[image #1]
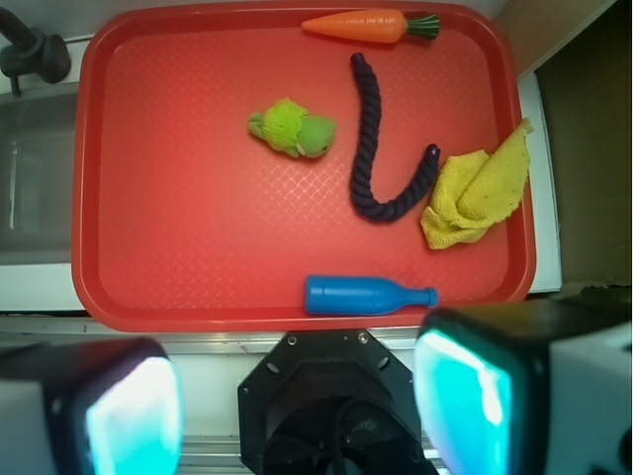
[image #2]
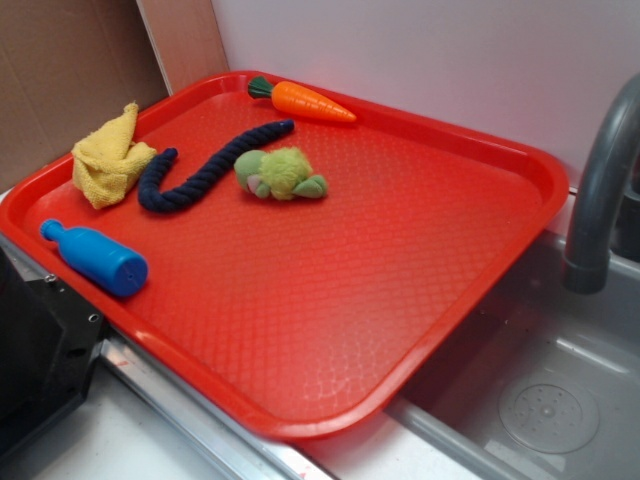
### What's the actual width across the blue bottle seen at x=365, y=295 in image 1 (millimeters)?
About 31 millimetres across.

